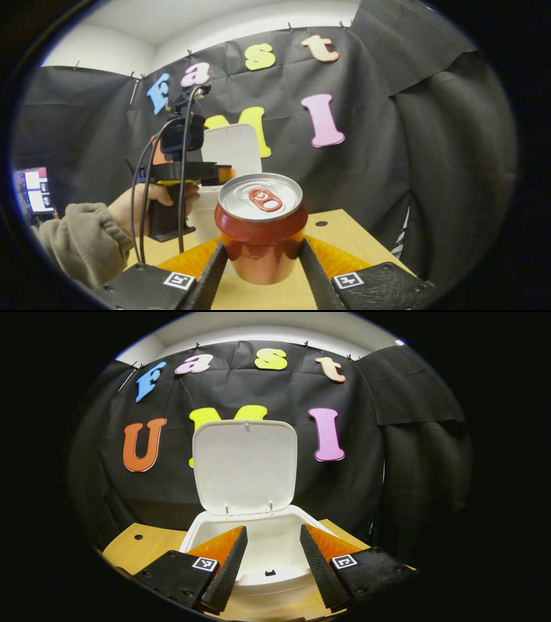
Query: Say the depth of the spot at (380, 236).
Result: 70.7 centimetres.
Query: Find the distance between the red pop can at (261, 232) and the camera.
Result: 8.5 centimetres.
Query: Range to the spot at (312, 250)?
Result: 10.3 centimetres.
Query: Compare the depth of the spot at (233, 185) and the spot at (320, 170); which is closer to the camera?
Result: The spot at (233, 185).
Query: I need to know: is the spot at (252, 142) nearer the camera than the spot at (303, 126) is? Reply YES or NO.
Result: YES.
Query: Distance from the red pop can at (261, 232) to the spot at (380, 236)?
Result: 98.5 centimetres.
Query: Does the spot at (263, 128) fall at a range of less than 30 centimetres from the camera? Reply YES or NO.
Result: NO.
